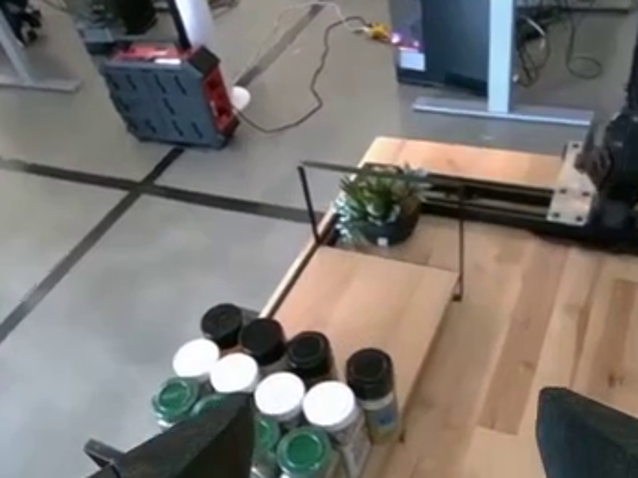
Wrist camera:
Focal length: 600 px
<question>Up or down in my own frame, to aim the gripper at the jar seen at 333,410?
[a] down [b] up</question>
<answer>[a] down</answer>
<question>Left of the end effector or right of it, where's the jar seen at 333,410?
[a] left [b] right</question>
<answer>[a] left</answer>
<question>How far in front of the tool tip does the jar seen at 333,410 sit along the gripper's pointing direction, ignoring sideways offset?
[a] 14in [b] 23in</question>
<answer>[a] 14in</answer>
